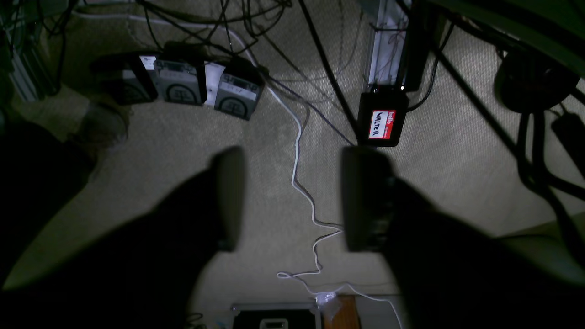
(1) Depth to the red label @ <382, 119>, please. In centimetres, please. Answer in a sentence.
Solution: Relative to the camera, the red label @ <382, 119> sits at a depth of 56.6 cm.
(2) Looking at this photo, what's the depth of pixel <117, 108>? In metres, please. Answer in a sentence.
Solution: The depth of pixel <117, 108> is 0.639 m.
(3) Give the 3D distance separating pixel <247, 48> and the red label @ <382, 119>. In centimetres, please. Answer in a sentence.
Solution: A straight line from pixel <247, 48> to the red label @ <382, 119> would be 33.6 cm long.
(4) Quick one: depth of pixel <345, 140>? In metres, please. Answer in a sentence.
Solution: The distance between the lens and pixel <345, 140> is 0.671 m.
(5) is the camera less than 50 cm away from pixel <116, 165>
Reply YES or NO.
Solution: NO
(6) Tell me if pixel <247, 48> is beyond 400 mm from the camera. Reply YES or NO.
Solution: YES
